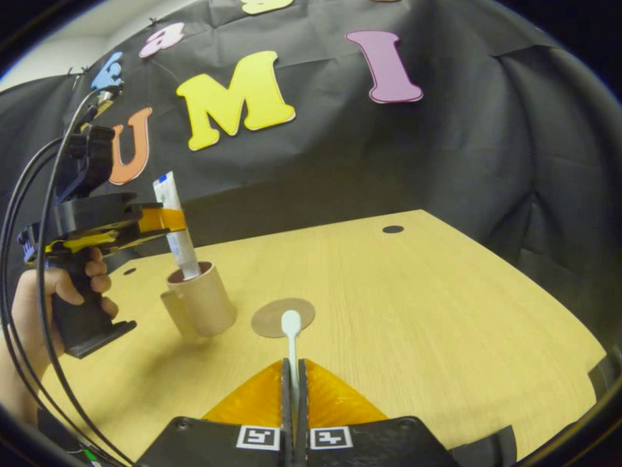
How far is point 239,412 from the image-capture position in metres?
0.073

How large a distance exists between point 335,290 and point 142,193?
780 millimetres

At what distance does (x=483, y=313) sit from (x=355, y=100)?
61.7 cm

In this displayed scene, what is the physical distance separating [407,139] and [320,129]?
0.772 ft

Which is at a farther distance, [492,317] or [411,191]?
[411,191]

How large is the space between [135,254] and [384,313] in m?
0.958

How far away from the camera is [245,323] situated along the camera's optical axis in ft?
1.015

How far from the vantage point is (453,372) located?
0.161m

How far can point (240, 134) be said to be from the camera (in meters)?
0.641

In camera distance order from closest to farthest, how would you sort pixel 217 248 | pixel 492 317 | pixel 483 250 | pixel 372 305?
1. pixel 492 317
2. pixel 372 305
3. pixel 483 250
4. pixel 217 248

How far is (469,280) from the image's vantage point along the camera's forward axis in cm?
29.7

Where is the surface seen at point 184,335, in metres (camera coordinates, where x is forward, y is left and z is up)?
(0.282, 0.175, -0.158)

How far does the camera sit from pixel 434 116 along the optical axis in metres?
0.545

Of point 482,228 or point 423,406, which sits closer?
point 423,406

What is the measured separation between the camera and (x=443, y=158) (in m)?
0.590

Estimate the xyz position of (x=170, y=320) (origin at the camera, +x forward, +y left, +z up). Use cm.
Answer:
(33.7, 23.5, -16.2)

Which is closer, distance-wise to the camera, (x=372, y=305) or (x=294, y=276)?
(x=372, y=305)

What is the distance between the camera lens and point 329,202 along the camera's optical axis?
691 mm

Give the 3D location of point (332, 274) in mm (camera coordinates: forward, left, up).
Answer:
(411, -38, -78)

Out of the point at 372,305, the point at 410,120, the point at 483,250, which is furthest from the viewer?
the point at 410,120

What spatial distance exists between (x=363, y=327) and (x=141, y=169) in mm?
886

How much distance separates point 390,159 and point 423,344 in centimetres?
55.2

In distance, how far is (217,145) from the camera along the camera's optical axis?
658 millimetres
